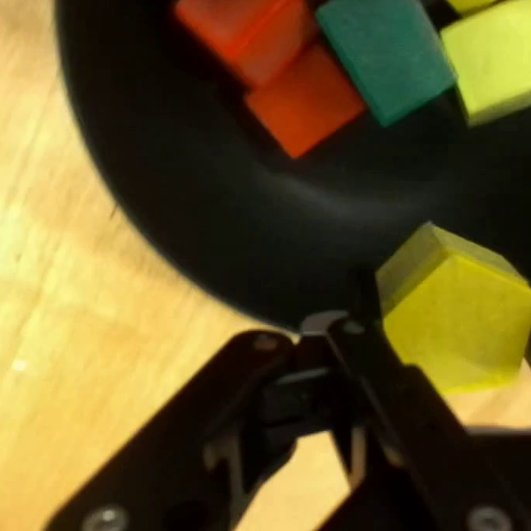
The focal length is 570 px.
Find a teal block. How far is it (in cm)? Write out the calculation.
Location: (388, 48)
Edges: (344, 69), (429, 20)
Span in the image = √((429 − 344)² + (69 − 20)²) = 98 px
True span ≈ 2.9 cm
Distance = focal length × true span ÷ span in the image = 570 × 2.9 ÷ 98 = 16.9 cm
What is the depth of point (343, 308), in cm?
19.7
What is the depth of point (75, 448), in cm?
27.8
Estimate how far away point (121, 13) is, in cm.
15.9
